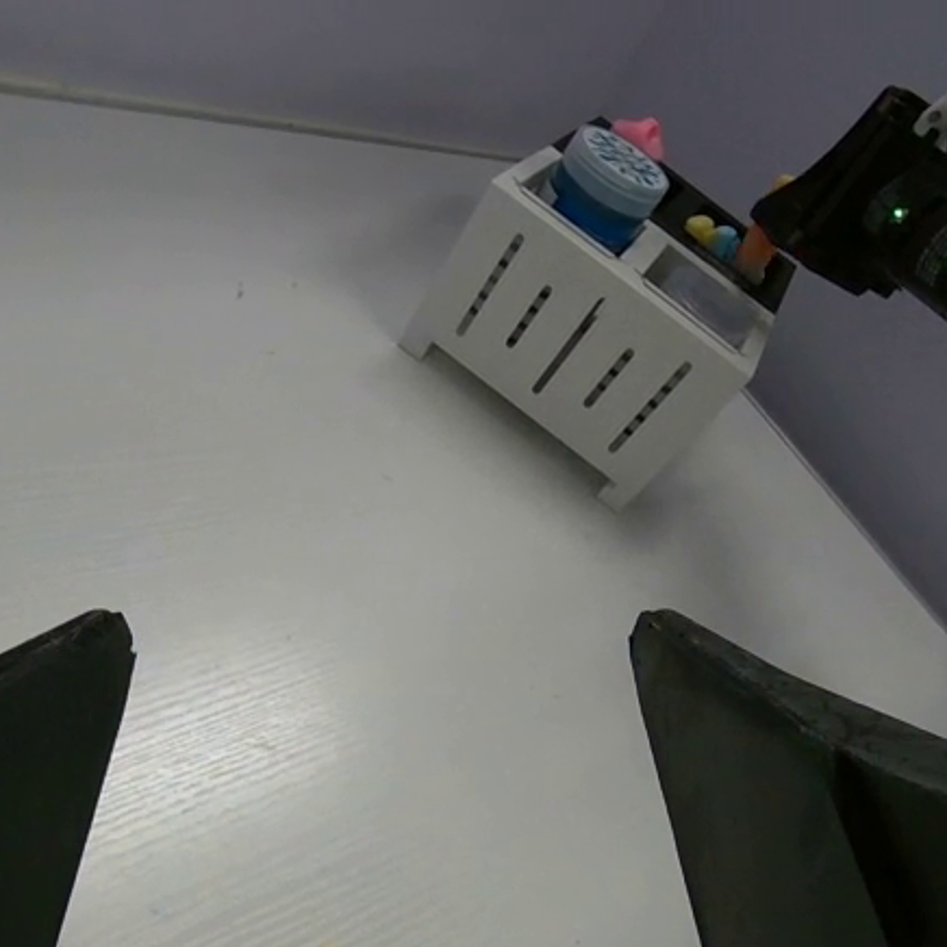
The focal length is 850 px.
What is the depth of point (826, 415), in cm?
77.9
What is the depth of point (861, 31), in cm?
70.2
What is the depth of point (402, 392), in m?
0.543
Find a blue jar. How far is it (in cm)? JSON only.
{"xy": [607, 185], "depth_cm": 48.2}
